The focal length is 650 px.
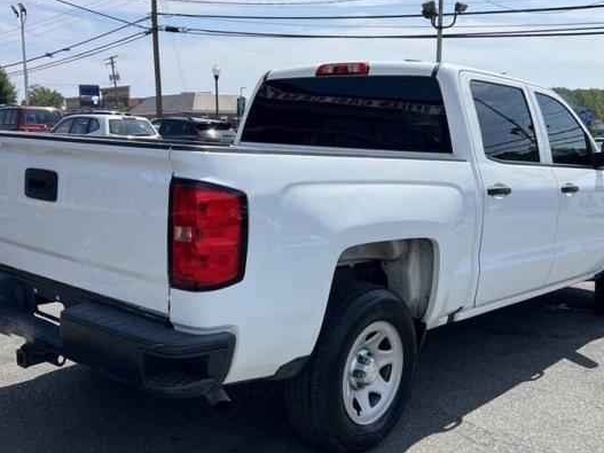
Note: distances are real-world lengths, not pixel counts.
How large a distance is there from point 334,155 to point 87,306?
4.20 feet

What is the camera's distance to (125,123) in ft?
55.9

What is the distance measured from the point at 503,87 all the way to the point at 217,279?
2734 millimetres

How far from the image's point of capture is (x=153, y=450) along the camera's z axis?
331cm

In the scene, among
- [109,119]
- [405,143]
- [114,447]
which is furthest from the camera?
[109,119]

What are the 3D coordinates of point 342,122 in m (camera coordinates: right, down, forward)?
(0.27, -0.70, 4.36)

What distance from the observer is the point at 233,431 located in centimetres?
354

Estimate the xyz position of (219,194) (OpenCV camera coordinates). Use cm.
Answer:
(-32, -12, 247)

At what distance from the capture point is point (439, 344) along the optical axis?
514 cm

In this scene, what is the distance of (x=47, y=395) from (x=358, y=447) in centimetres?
197

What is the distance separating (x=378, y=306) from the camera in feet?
10.5

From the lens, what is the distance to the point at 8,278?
10.7 ft

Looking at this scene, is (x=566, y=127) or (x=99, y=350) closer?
(x=99, y=350)

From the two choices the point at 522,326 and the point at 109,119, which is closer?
the point at 522,326

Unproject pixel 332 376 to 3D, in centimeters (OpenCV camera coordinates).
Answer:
(14, 70, 300)

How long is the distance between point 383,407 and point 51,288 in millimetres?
1803

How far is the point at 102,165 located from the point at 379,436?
6.37ft

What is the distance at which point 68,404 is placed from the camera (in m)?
3.81

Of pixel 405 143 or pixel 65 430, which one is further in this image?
pixel 405 143

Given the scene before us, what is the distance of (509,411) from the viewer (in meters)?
3.93

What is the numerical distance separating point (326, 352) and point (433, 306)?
0.90m

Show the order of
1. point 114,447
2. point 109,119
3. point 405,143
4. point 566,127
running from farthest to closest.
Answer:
point 109,119
point 566,127
point 405,143
point 114,447

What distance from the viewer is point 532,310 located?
623cm
